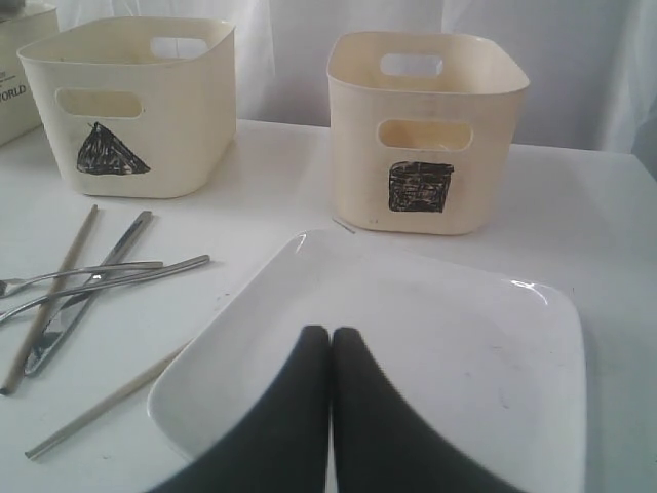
Input: Which side of the plate near (479,348) do I nudge, left or right, so it ends up closer to the middle of the image?
Output: right
Input: If the plate near (479,348) were pushed to the left in the image, would it end up nearer the photo's centre?
Output: yes
